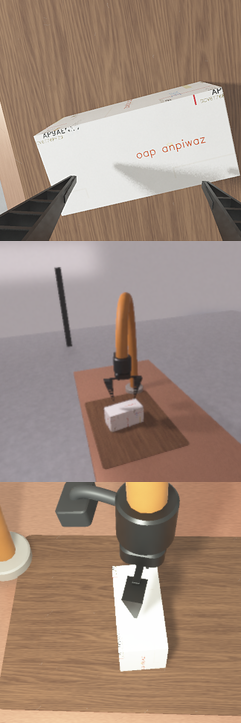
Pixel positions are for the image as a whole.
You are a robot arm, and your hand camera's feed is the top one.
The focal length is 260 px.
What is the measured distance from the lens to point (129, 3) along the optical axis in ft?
0.769

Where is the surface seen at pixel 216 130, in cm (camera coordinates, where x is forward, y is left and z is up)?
(17.9, -6.8, -0.7)

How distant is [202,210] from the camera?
0.270 metres

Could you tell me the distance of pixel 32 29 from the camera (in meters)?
0.248

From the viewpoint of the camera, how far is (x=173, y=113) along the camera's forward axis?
0.588ft

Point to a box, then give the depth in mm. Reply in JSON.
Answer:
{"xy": [141, 147], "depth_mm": 186}

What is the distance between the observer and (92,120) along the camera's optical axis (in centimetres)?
18.8

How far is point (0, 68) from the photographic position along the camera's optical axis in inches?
10.18

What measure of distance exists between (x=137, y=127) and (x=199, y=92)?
50 millimetres

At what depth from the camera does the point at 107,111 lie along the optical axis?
0.714 ft

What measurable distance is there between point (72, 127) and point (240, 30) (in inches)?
6.89

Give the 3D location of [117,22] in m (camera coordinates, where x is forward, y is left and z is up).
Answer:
(0.239, 0.003, 0.091)

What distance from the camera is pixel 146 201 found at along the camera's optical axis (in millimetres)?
274

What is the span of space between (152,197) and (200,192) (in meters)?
0.050
